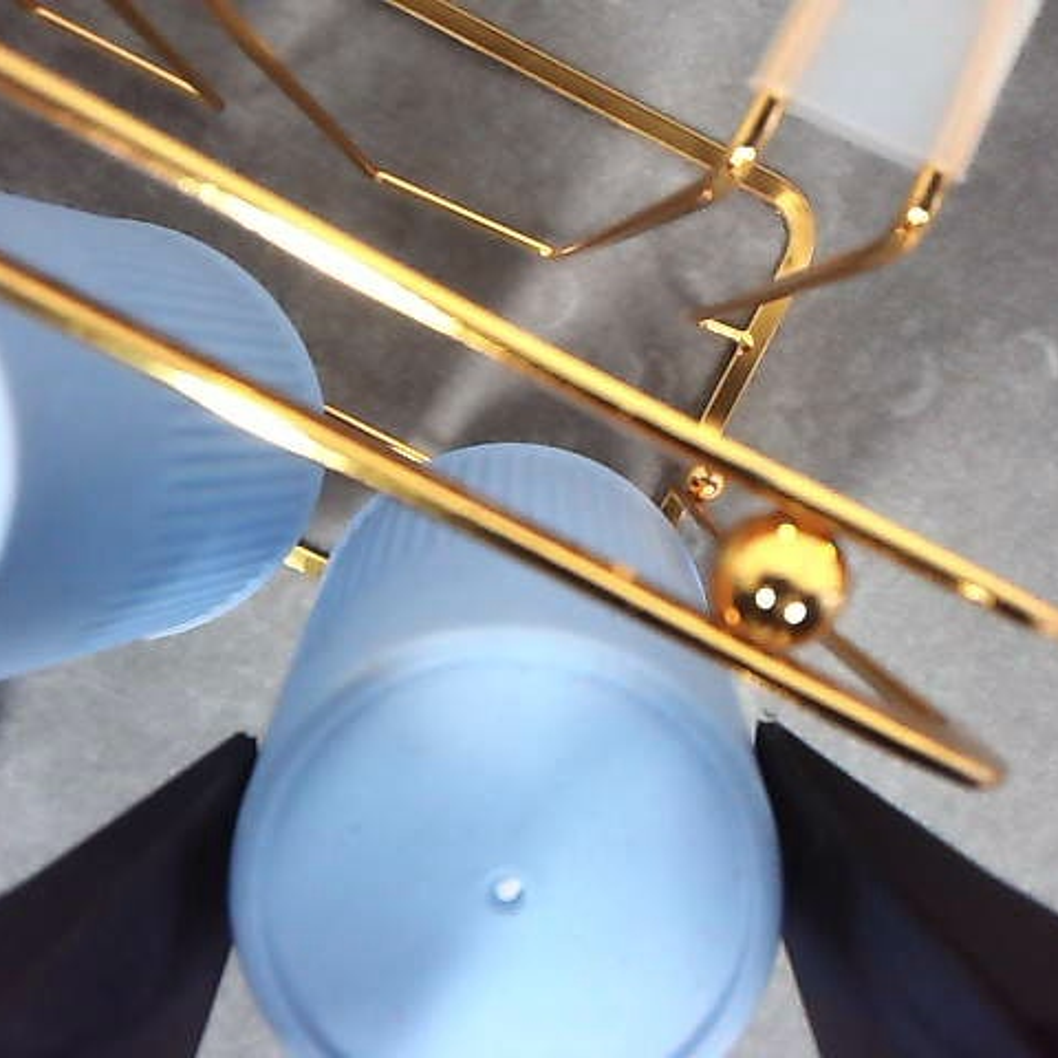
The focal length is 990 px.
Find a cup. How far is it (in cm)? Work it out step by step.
Pixel: (508, 849)
Edge pixels: (265, 749), (777, 933)
Size in the image = sqrt((777 - 265)^2 + (933 - 749)^2) = 544 px
Physical size: about 5.4 cm
Distance = focal length * physical size / size in the image = 990 * 5.4 / 544 = 9.8 cm
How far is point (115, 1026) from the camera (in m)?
0.086
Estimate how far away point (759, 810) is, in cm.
9.8
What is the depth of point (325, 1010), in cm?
9.9
